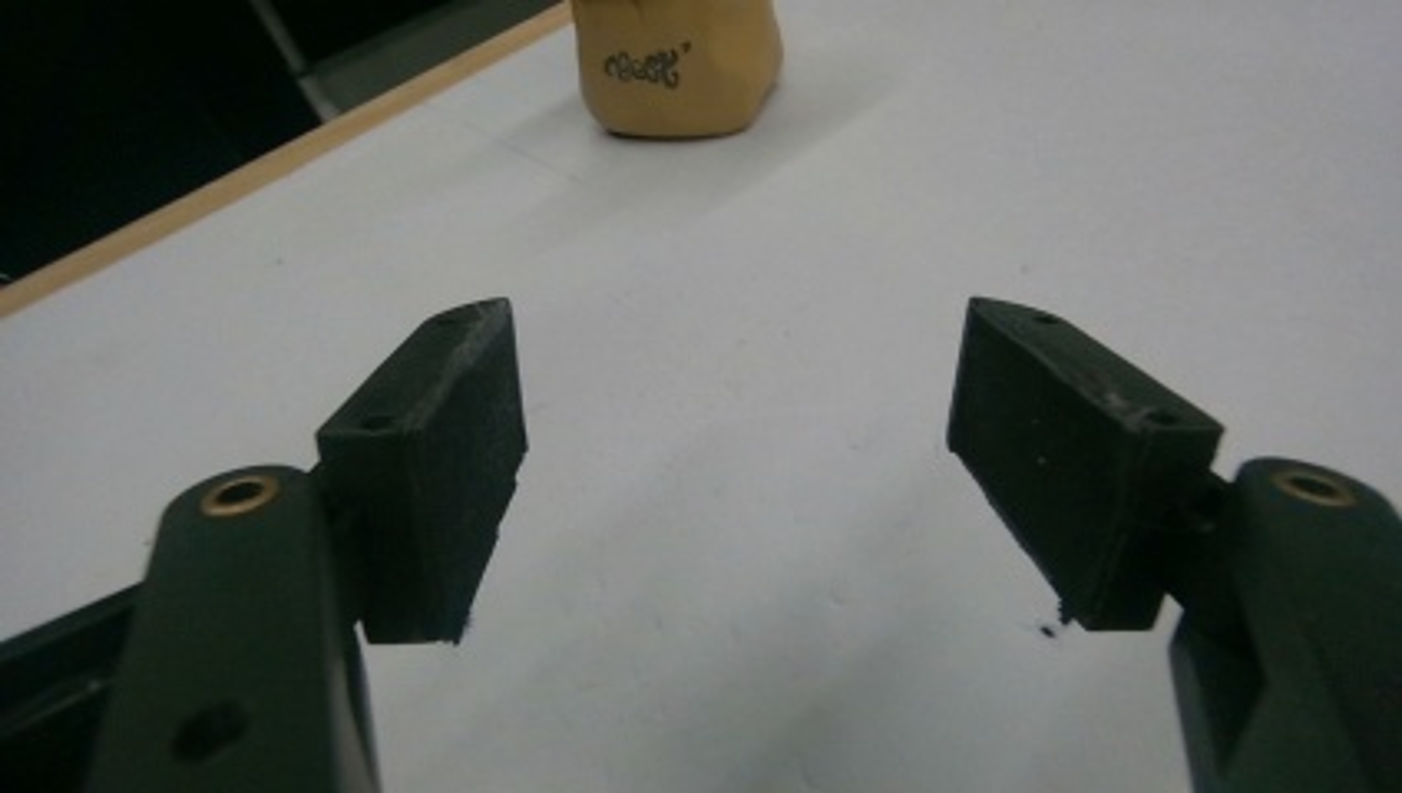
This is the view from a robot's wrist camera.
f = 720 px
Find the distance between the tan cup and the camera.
roughly 27.2 centimetres
